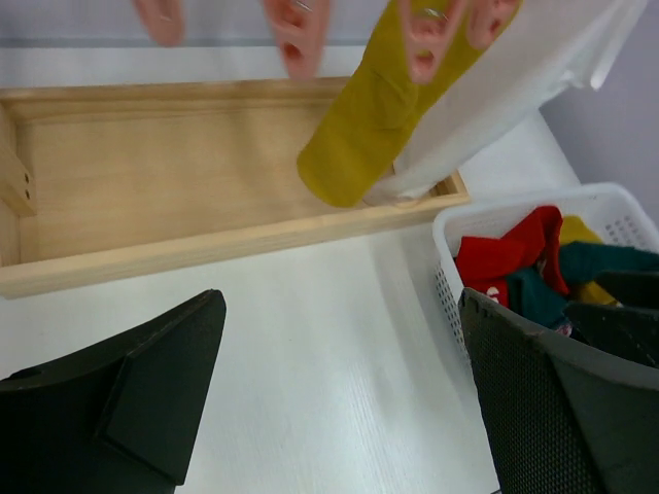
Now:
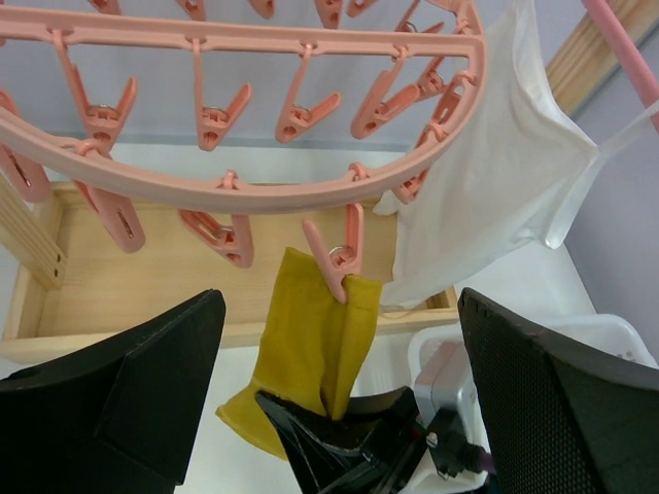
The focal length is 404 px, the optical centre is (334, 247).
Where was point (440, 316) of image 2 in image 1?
[451, 201]
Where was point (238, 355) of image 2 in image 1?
[250, 264]
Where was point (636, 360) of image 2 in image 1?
[634, 224]
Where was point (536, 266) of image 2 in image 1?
[527, 152]
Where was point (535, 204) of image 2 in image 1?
[584, 35]
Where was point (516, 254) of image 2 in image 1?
[507, 142]
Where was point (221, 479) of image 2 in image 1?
[258, 384]
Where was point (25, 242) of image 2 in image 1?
out of view
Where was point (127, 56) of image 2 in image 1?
out of view
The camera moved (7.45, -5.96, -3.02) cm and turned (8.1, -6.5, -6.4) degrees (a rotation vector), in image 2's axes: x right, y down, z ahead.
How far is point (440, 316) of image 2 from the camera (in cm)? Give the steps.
In image 1: (451, 201)
Lens distortion: small
Corrected for the turn = (451, 201) rotated by (-8.1, 6.5, 6.4) degrees = (503, 274)
Shift in x = 503 − 440 = 63 px
Pixels from centre = 503 − 334 = 169 px
Depth = (focal length × move right − pixels from centre × move ahead) ÷ shift = (404 × 7.45 − 169 × (-3.02)) ÷ 63 = (3009.8 − (-510.38)) ÷ 63 = 3520.18 ÷ 63 = 55.9 cm
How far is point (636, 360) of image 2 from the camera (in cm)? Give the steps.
In image 1: (634, 224)
Lens distortion: small
Corrected for the turn = (634, 224) rotated by (-8.1, 6.5, 6.4) degrees = (712, 322)
Shift in x = 712 − 636 = 76 px
Pixels from centre = 712 − 334 = 378 px
Depth = (focal length × move right − pixels from centre × move ahead) ÷ shift = (404 × 7.45 − 378 × (-3.02)) ÷ 76 = (3009.8 − (-1141.56)) ÷ 76 = 4151.36 ÷ 76 = 54.6 cm
